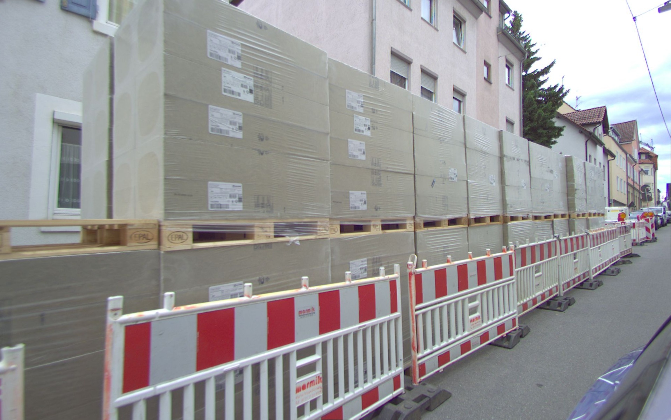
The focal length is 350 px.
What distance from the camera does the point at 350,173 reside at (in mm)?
2793

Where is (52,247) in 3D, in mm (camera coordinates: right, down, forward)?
(-1343, 195, 1676)

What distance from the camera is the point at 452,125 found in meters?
4.05

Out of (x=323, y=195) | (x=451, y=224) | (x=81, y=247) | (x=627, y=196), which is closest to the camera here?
(x=81, y=247)

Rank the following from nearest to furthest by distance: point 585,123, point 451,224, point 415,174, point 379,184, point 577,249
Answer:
point 379,184 → point 415,174 → point 451,224 → point 577,249 → point 585,123

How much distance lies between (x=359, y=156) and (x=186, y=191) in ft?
4.95

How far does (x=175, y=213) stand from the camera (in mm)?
1719

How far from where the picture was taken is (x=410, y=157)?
339 cm

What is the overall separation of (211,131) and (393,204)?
1.81m

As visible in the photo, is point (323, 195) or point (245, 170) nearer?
point (245, 170)

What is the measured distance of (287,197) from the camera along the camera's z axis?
229 centimetres

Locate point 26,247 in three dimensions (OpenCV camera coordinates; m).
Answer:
(-1.42, 0.19, 1.61)

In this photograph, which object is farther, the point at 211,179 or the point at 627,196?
the point at 627,196

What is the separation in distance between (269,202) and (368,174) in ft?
3.57

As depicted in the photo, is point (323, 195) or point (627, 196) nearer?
point (323, 195)

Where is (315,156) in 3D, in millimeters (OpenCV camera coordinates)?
(-115, -342, 2490)

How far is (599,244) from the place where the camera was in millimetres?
7817

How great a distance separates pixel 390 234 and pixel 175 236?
5.85 ft

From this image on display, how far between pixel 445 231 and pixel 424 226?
31cm

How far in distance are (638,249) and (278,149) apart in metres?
16.3

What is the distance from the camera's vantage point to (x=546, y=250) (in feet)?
17.5

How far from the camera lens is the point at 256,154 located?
2133 millimetres

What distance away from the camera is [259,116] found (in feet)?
7.00
